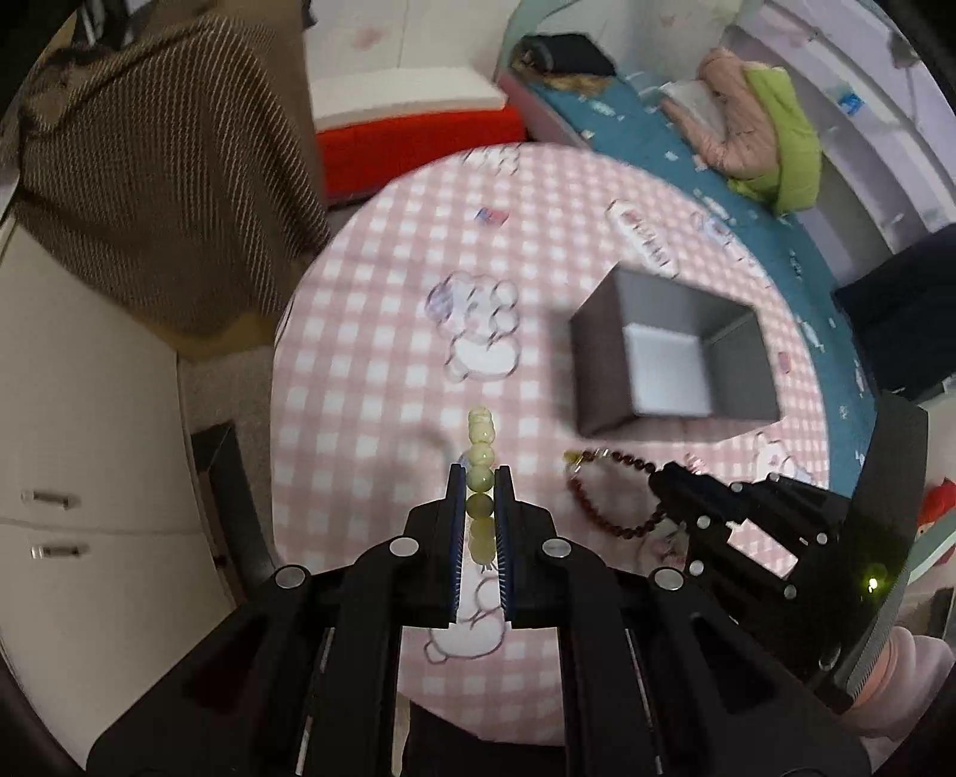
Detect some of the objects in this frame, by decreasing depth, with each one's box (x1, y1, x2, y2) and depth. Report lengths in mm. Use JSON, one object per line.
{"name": "red cloth", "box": [316, 105, 526, 203], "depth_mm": 880}
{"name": "gray open box", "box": [571, 264, 780, 436], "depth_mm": 266}

